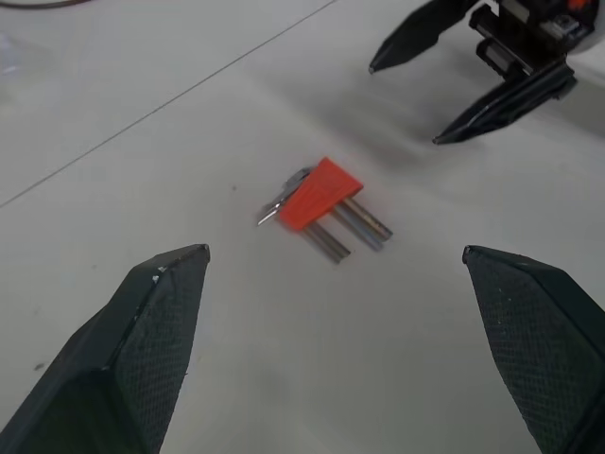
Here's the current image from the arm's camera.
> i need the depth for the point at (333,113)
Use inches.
10.2 in
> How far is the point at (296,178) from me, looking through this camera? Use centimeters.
22.9 cm
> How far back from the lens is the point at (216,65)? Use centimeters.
28.6 cm
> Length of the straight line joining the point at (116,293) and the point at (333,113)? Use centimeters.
21.9 cm
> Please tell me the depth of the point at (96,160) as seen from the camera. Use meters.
0.237 m
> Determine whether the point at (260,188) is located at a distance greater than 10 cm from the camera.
yep
